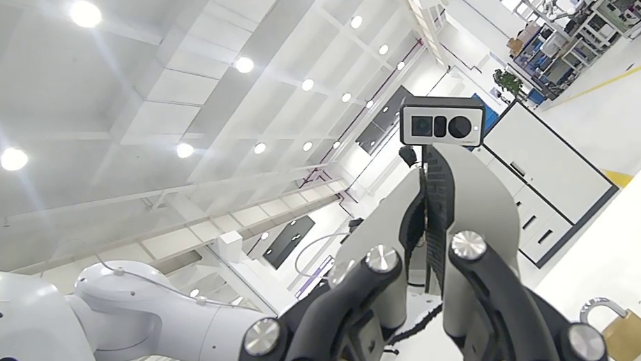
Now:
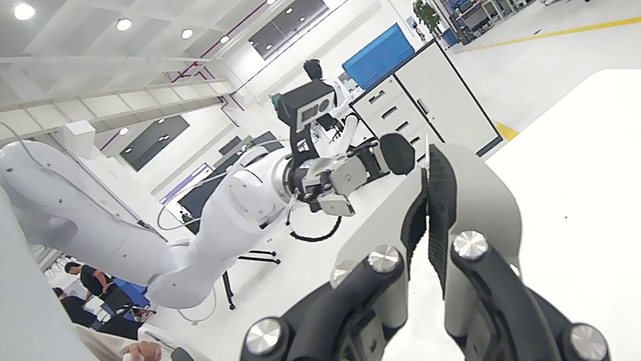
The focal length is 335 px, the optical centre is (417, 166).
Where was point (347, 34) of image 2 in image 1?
hidden
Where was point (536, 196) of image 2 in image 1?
out of view
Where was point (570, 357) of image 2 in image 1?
on the gripper
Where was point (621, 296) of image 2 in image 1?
out of view
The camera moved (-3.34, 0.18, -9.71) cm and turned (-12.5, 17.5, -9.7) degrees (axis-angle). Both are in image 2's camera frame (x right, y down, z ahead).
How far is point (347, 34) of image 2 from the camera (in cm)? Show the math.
Match in image 1: hidden, so can't triangulate
Estimated depth ≈ 633.5 cm
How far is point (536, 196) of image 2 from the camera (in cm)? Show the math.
Match in image 1: out of view, so can't triangulate
Estimated depth ≈ 48.7 cm
